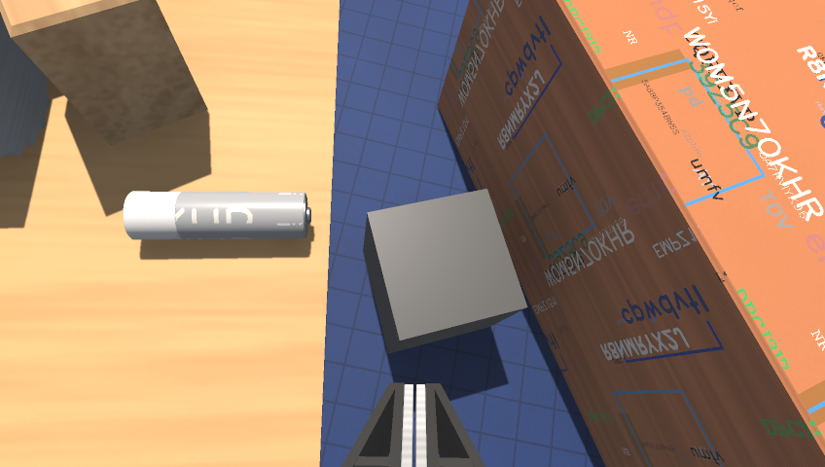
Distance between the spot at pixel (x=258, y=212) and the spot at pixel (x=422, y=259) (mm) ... 52
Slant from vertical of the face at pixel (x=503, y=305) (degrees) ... 90
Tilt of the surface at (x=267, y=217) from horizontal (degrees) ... 26
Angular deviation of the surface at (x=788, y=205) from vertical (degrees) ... 90
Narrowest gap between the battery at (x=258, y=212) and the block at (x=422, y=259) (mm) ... 18
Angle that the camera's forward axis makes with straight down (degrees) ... 21
